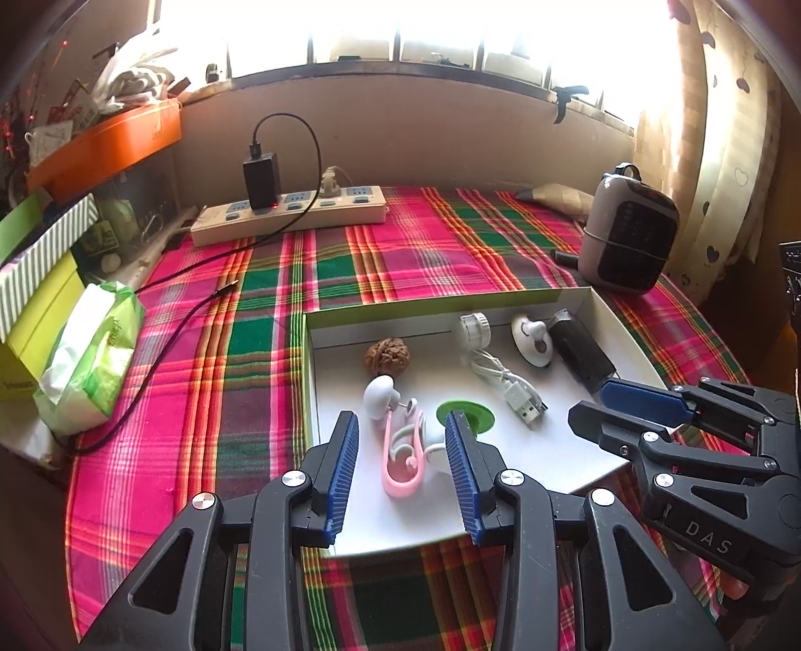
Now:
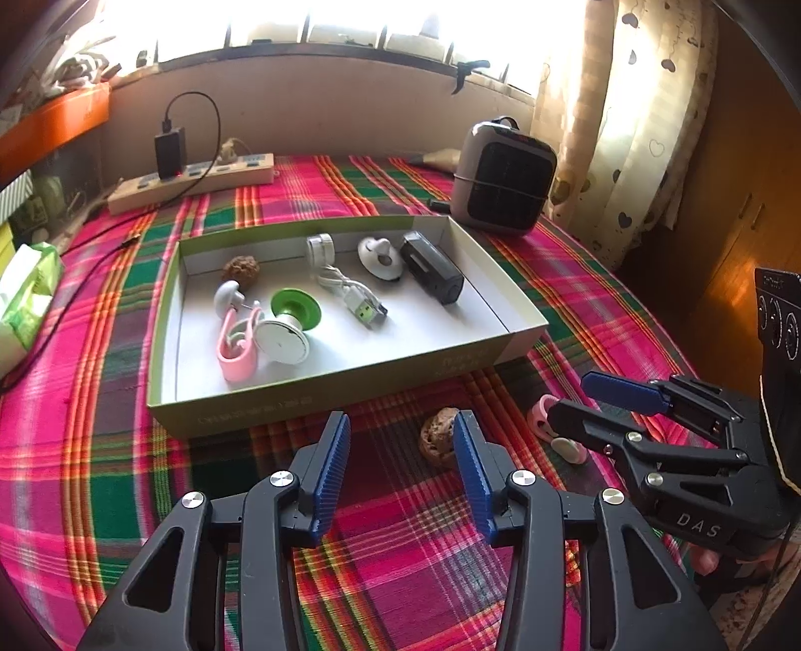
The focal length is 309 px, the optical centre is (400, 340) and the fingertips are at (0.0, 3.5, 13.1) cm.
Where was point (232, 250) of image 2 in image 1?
[370, 326]
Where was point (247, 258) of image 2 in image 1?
[395, 343]
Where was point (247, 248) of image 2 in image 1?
[388, 325]
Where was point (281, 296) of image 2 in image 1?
[453, 405]
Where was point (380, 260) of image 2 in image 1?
[537, 346]
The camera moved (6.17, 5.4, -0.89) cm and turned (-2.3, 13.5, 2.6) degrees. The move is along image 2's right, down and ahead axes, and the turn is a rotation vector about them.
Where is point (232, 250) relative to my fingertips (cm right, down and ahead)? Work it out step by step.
Same point in image 1: (370, 326)
Lens distortion: too large to triangulate
Depth ~ 20.9 cm
Right of the camera ~ -13.1 cm
Down from the camera ~ -7.1 cm
Offset = (right, down, depth) - fingertips = (-13.1, -7.1, 20.9) - (0.0, 3.5, 13.1) = (-13.1, -10.6, 7.8) cm
If I closed now, would that point be between the fingertips? no
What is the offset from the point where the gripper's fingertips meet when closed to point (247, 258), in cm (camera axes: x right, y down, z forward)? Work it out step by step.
Same point in image 1: (395, 343)
Lens distortion: too large to triangulate
Depth ~ 19.6 cm
Right of the camera ~ -11.0 cm
Down from the camera ~ -5.9 cm
Offset = (right, down, depth) - fingertips = (-11.0, -5.9, 19.6) - (0.0, 3.5, 13.1) = (-11.0, -9.4, 6.5) cm
If I closed now, would that point be between the fingertips? no
